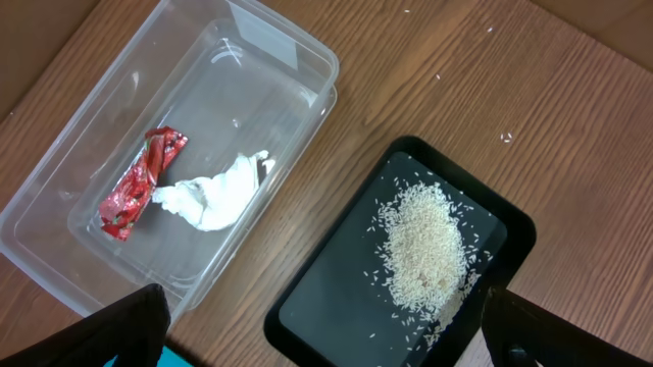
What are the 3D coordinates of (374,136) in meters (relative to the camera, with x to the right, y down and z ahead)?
(0.063, -0.056, 0.406)

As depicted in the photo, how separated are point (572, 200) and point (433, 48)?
25.1cm

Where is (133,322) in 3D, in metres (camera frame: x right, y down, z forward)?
(-0.046, 0.034, 0.078)

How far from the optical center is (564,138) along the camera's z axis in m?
0.402

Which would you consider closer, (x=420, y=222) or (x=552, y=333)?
(x=552, y=333)

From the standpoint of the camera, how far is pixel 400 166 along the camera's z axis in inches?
15.66

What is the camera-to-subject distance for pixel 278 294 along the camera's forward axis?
387mm

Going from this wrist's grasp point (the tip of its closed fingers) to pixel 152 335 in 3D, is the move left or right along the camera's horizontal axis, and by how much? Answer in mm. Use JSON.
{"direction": "left", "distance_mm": 45}

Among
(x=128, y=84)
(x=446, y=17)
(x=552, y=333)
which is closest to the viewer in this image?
(x=552, y=333)

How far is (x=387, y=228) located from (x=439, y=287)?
90 millimetres

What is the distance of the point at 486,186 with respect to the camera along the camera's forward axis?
1.188ft

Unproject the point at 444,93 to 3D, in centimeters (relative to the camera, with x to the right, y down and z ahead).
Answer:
(15.0, -11.1, 41.1)

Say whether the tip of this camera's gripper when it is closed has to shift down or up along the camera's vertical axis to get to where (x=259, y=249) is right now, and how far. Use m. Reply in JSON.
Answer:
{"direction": "down", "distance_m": 0.045}

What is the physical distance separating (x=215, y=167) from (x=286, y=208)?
0.323ft

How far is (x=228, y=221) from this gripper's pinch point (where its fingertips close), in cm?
28.4

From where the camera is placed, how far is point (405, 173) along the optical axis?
0.397 meters

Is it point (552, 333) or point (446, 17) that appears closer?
point (552, 333)

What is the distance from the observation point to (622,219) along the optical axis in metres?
0.390

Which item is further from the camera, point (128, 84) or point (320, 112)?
point (320, 112)

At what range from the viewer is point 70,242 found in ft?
1.276

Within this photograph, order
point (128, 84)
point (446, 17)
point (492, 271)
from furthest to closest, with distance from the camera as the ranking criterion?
1. point (446, 17)
2. point (492, 271)
3. point (128, 84)

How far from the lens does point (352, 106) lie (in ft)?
1.346

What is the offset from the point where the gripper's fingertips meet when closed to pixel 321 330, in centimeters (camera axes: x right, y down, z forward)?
(-0.2, 13.6, 28.5)

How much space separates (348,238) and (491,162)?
19.6 cm

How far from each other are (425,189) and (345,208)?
9.9 cm

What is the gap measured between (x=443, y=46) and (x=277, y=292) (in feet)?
1.202

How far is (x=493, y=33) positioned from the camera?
0.419m
